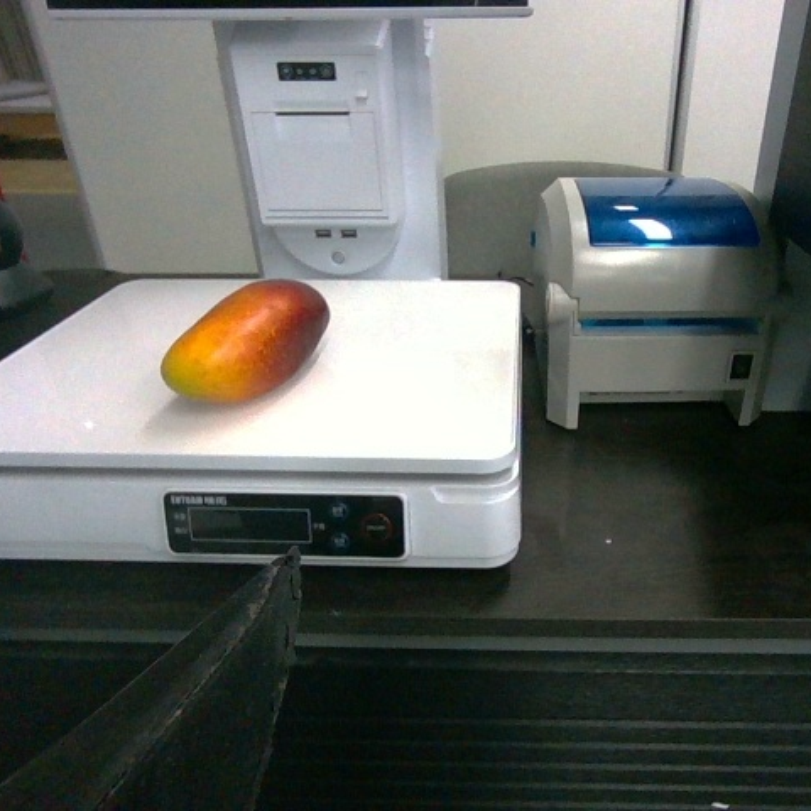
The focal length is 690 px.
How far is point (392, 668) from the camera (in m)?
0.398
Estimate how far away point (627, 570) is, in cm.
41.6
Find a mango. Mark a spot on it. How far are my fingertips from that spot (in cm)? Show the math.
Where the fingertips would meet: at (567, 575), depth ≈ 10.1 cm
Mango: at (244, 340), depth ≈ 38.5 cm
Forward = object depth - fingertip depth = 38.5 - 10.1 = 28.4 cm
Right of the fingertips ≈ -15.7 cm
Down from the fingertips ≈ -6.8 cm
Total distance = √(forward² + right² + down²) = √(28.4² + (-15.7)² + (-6.8)²) = 33.2 cm
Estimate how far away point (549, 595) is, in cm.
39.6
